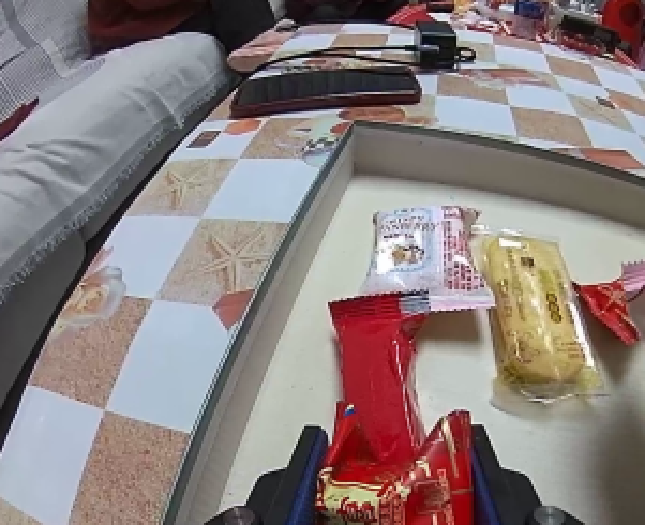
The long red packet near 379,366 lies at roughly 5.4 inches from the camera.
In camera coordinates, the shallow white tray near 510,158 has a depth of 8.7 inches.
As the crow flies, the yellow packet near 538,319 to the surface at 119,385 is 7.3 inches.
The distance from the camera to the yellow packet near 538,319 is 5.9 inches.
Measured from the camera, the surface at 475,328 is 6.5 inches away.
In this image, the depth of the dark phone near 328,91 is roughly 13.2 inches.
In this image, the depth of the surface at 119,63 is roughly 37.3 inches.
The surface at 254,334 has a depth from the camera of 6.0 inches.
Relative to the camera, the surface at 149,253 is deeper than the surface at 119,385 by 2.3 inches.
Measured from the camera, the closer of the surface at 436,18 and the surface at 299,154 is the surface at 299,154.
